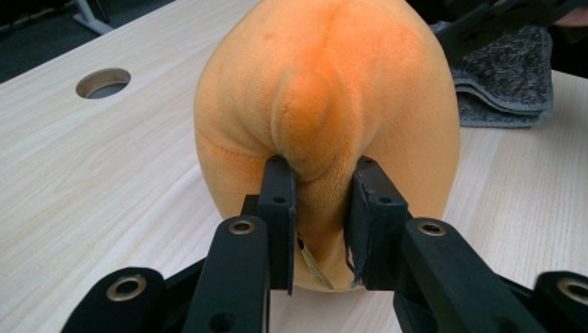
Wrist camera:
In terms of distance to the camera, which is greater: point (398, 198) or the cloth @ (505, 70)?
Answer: the cloth @ (505, 70)
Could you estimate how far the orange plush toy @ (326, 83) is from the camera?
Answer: approximately 85 mm
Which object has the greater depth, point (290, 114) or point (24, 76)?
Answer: point (24, 76)
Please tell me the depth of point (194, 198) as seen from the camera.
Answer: approximately 211 mm
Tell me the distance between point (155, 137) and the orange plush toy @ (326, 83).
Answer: approximately 203 mm
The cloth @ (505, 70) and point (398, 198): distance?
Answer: approximately 236 mm
